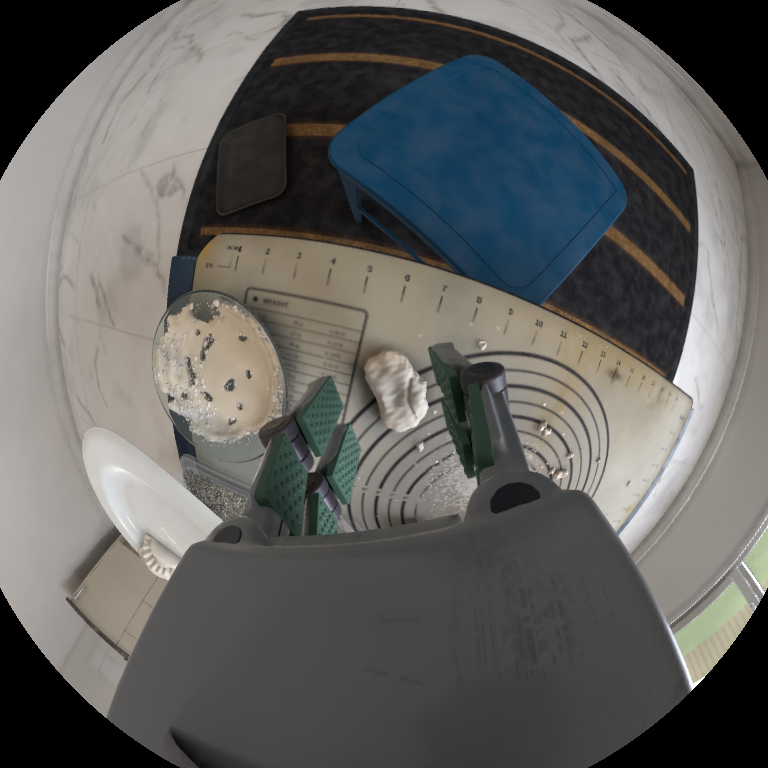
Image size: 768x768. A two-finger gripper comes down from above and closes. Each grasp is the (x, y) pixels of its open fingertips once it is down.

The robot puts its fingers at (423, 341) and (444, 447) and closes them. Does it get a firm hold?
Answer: No

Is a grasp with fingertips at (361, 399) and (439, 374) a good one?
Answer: Yes

